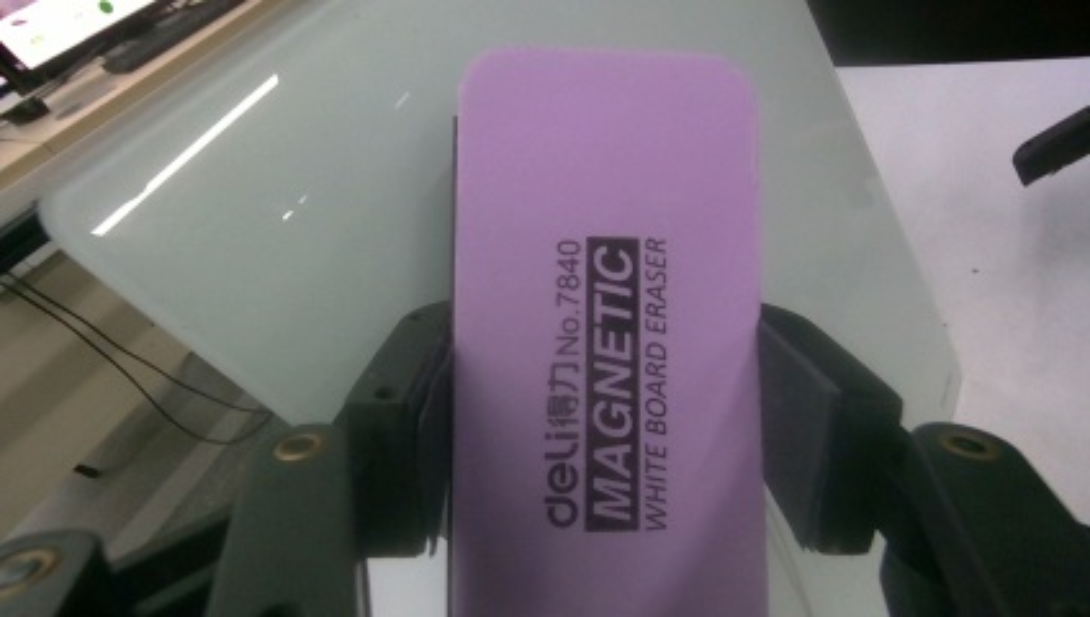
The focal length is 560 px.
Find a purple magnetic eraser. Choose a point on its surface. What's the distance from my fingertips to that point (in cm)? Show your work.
Where the fingertips would meet: at (592, 345), depth: about 11.4 cm
Purple magnetic eraser: at (610, 494), depth: about 8.5 cm
Ahead = object depth - fingertip depth = 8.5 - 11.4 = -2.9 cm
Right of the fingertips: about 0.0 cm
Down from the fingertips: about 2.1 cm
Total distance = sqrt(ahead^2 + right^2 + down^2) = sqrt((-2.9)^2 + 0.0^2 + 2.1^2) = 3.6 cm
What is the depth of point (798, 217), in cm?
19.4
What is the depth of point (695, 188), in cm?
9.0
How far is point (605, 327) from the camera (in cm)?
8.7
